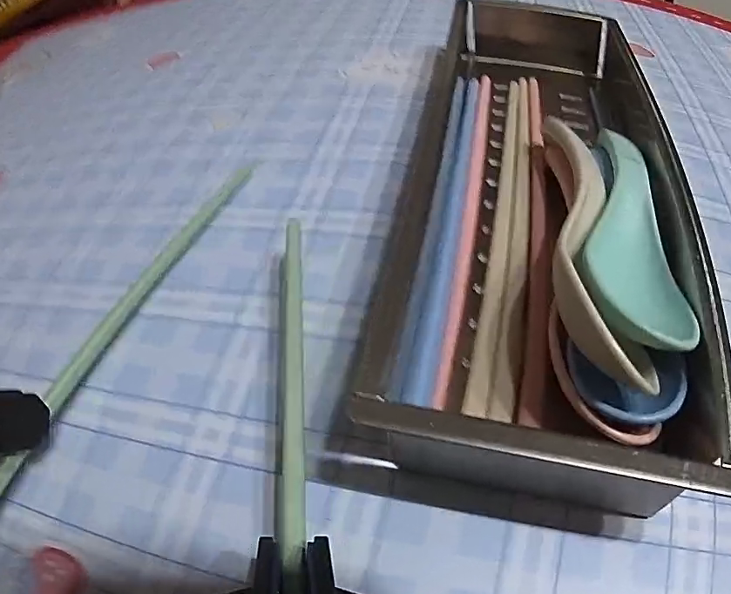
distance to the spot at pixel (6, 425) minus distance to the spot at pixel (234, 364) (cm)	-4.5
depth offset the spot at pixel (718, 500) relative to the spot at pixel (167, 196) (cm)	-11.5
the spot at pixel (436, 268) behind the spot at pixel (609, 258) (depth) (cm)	3.4
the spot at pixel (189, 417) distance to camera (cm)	16.5
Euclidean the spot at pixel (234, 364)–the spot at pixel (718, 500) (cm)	16.6
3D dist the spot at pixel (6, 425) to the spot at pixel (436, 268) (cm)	14.7
